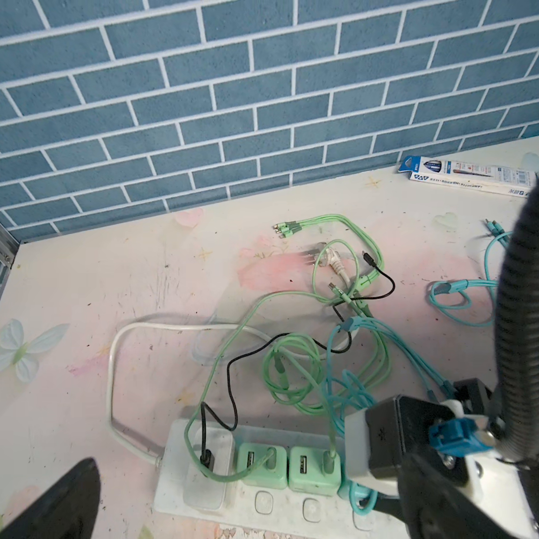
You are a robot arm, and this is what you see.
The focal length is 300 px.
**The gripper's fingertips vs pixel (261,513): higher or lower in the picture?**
The gripper's fingertips are higher in the picture.

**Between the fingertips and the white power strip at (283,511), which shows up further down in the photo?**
The white power strip at (283,511) is further down in the photo.

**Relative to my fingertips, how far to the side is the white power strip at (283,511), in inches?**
Something like 1.4 inches right.

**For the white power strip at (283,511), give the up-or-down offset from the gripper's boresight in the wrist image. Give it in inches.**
Jog 7.5 inches down.

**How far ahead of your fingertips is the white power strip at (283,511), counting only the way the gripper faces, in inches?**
3.8 inches forward.

